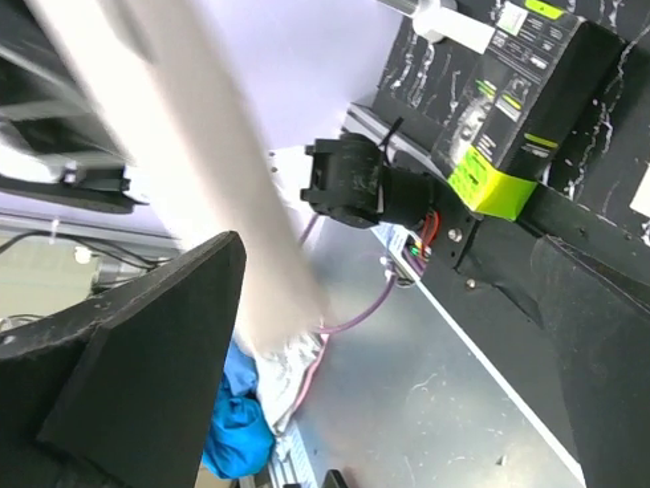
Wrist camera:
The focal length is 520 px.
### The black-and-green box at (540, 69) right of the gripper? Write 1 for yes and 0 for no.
1

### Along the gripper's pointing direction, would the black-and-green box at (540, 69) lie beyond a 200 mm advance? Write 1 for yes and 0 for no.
1

